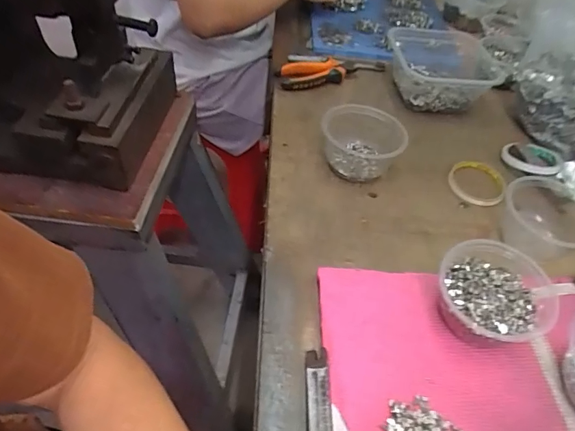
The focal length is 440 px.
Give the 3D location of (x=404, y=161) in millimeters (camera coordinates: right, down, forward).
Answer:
(172, -80, 633)

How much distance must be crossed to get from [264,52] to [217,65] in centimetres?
12.9

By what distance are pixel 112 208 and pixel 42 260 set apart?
10.13 inches

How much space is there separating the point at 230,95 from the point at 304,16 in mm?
230

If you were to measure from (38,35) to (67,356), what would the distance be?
0.501 metres

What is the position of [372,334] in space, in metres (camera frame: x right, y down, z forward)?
(0.085, 0.120, 0.435)

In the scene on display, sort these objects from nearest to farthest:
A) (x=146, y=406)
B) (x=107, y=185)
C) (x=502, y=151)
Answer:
1. (x=146, y=406)
2. (x=107, y=185)
3. (x=502, y=151)

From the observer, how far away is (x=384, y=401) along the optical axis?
0.386 meters

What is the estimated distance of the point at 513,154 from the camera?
0.656 meters

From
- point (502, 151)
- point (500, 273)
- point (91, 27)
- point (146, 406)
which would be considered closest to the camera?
point (146, 406)

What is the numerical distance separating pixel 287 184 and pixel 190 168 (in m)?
0.298

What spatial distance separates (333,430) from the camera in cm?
36.6

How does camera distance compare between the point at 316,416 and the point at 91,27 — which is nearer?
the point at 316,416

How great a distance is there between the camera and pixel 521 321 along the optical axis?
0.408 m

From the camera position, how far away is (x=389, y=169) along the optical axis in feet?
1.994

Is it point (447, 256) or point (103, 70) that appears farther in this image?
point (103, 70)

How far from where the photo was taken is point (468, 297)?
415mm

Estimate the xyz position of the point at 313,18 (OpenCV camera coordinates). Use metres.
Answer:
(0.053, -0.390, 0.866)

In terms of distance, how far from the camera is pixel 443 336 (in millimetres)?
434

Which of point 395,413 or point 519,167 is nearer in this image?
point 395,413

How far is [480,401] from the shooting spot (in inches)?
15.40

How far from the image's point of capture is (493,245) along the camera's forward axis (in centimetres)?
44.5

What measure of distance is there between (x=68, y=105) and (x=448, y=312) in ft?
1.603
